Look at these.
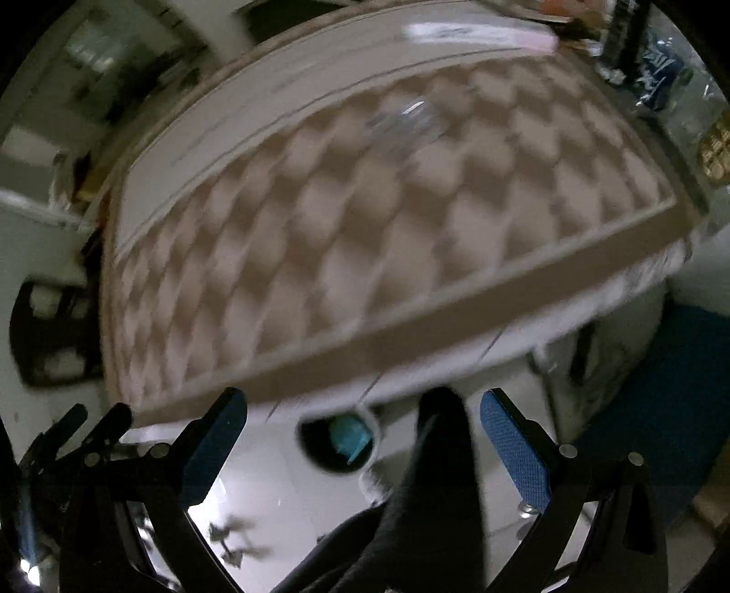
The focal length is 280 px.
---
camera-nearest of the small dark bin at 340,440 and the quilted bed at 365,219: The quilted bed
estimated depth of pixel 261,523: 40.8 inches
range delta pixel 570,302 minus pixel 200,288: -4.0 inches
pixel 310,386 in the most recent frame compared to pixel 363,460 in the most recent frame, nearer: Pixel 310,386 in the most recent frame
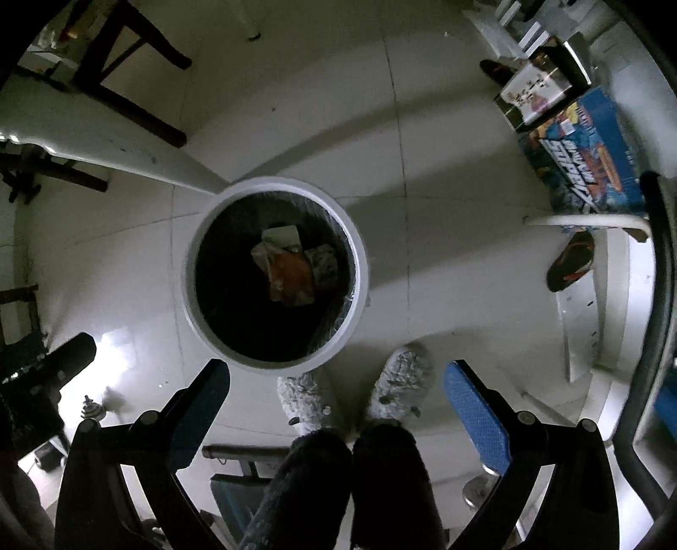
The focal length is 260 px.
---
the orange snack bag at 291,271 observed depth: 17.1 inches
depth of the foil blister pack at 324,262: 17.7 inches
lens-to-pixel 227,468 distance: 26.1 inches
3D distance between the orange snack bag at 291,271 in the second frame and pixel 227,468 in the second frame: 28.9 inches
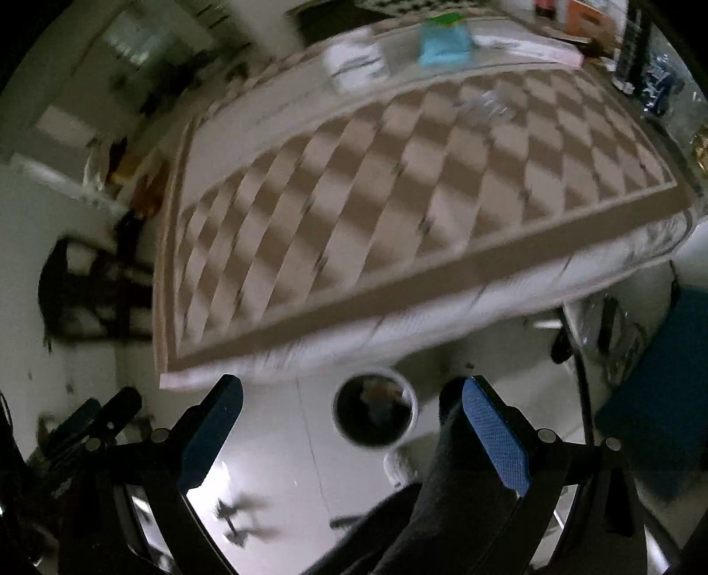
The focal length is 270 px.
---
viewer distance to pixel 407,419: 29.5 inches
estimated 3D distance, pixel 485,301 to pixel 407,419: 24.3 inches
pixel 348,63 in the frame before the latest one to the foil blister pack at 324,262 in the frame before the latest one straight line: 22.3 inches
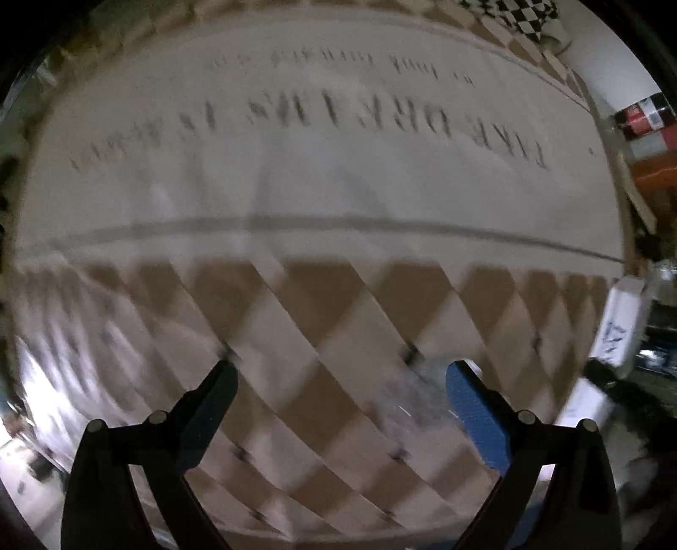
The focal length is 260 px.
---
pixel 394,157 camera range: 5.2 inches
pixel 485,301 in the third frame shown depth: 9.7 inches
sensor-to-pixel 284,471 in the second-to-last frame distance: 41.3 inches
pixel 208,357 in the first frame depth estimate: 10.9 inches
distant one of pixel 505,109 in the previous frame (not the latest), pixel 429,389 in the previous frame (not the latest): Pixel 429,389 in the previous frame (not the latest)
